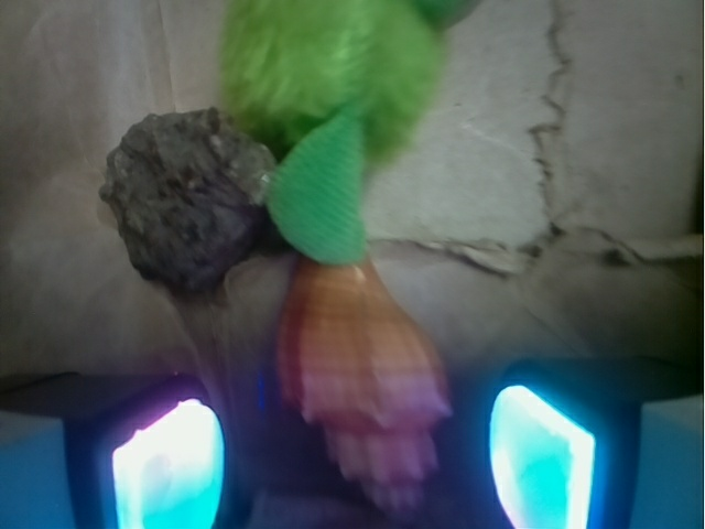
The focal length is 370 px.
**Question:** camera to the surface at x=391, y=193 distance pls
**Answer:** About 3.2 inches.

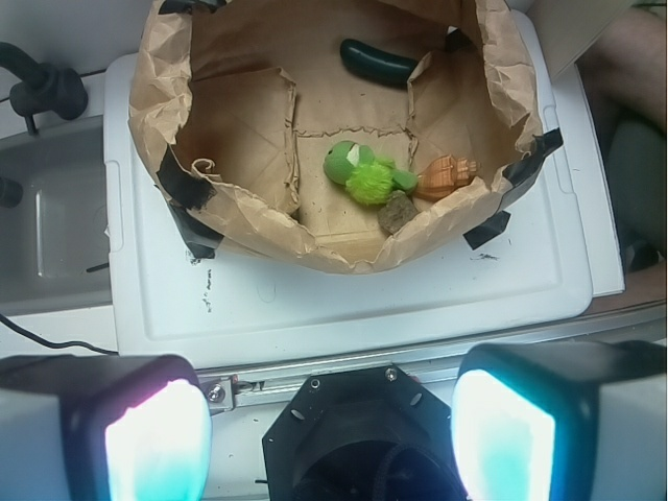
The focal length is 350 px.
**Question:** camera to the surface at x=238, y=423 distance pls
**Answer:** About 10.9 inches.

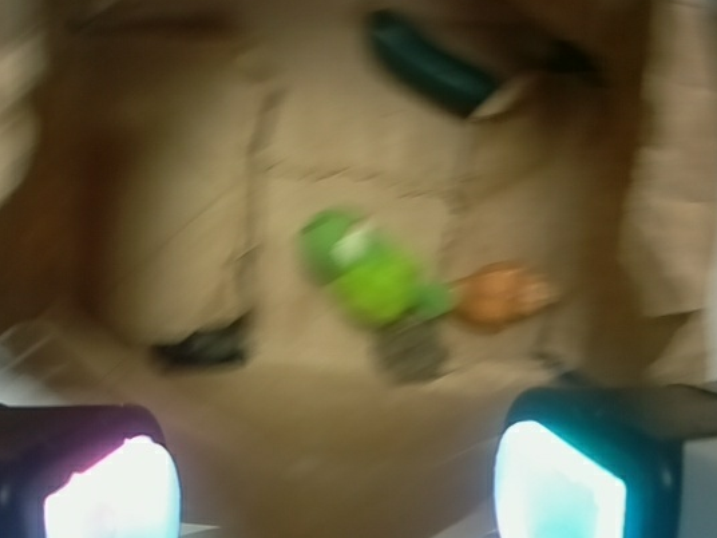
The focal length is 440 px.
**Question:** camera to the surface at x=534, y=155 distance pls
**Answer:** About 8.9 inches.

